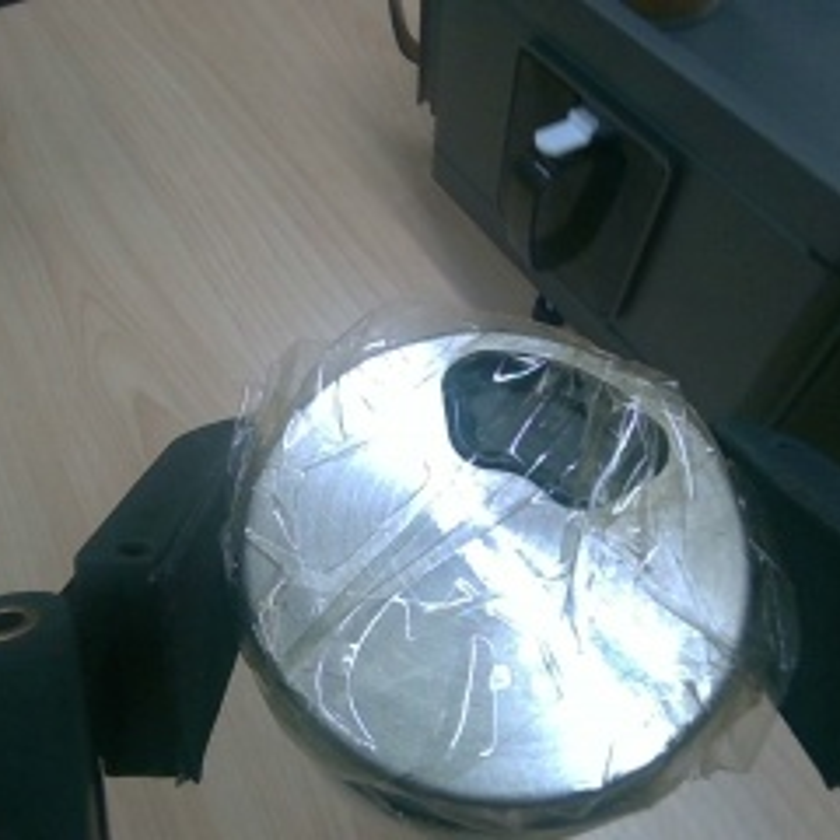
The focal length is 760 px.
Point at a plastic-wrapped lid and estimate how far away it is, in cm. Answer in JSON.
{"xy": [509, 586], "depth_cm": 8.0}
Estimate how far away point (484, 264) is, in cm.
45.1
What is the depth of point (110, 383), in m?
0.40
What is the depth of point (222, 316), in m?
0.43
